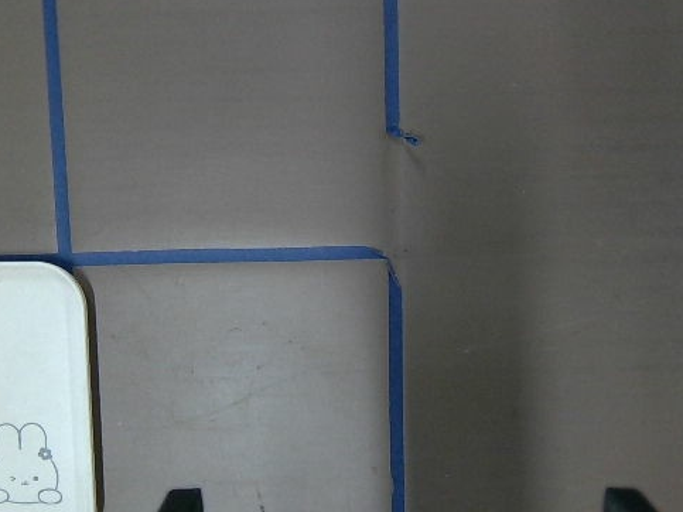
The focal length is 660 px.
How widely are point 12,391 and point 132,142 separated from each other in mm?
206

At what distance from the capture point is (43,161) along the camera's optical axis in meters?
0.479

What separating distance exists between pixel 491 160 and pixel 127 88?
0.264 m

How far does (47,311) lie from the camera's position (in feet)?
1.592

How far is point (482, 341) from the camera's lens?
47.8 cm

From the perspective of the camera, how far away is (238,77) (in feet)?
1.537

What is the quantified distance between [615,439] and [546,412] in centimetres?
5.6

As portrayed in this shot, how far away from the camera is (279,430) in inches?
19.24

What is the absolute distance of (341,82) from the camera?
46.6cm

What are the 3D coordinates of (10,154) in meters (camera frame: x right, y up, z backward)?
(-0.238, 0.073, -0.479)

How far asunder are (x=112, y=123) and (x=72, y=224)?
0.078 meters

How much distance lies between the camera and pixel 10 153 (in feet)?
1.572

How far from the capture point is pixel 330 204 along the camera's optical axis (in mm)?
474

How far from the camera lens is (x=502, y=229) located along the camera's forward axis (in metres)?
0.470

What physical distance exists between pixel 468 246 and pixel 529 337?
0.080 m

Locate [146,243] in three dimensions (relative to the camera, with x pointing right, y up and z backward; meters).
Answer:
(-0.142, 0.009, -0.481)

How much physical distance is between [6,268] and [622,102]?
458 millimetres

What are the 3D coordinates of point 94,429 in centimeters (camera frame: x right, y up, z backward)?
(-18.5, -13.0, -49.3)
